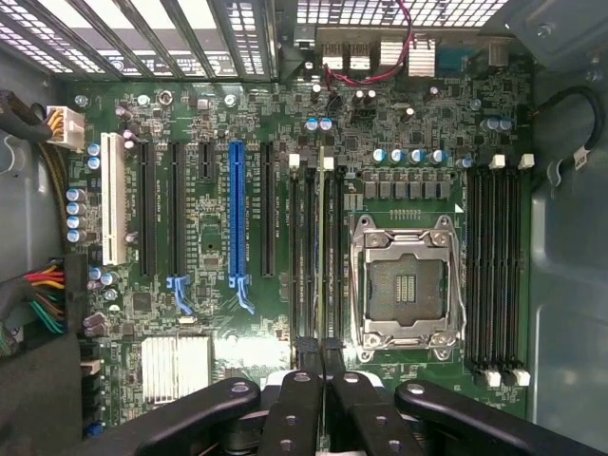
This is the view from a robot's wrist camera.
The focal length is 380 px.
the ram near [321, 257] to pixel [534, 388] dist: 18 cm
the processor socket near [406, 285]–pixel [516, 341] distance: 9 cm
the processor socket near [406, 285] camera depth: 26 cm
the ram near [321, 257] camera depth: 25 cm
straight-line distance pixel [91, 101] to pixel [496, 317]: 32 cm
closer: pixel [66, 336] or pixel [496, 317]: Pixel [66, 336]
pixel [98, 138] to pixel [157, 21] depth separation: 7 cm
